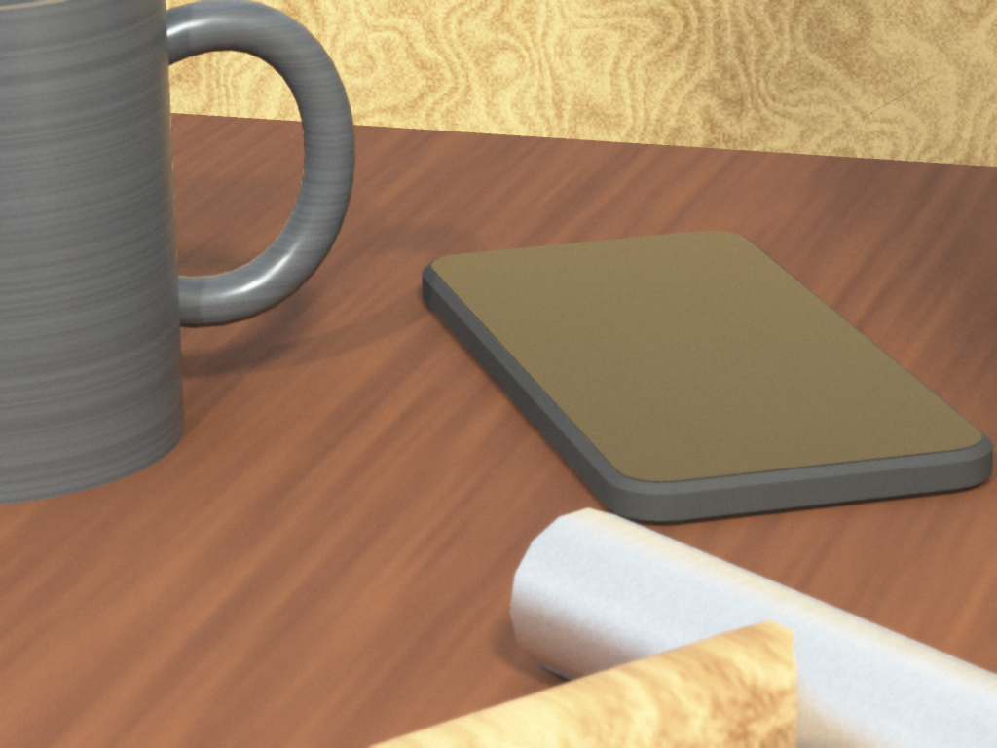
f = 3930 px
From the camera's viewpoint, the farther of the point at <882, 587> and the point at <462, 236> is the point at <462, 236>.
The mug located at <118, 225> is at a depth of 71 cm.
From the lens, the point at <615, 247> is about 83 cm away.
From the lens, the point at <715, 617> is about 59 cm away.
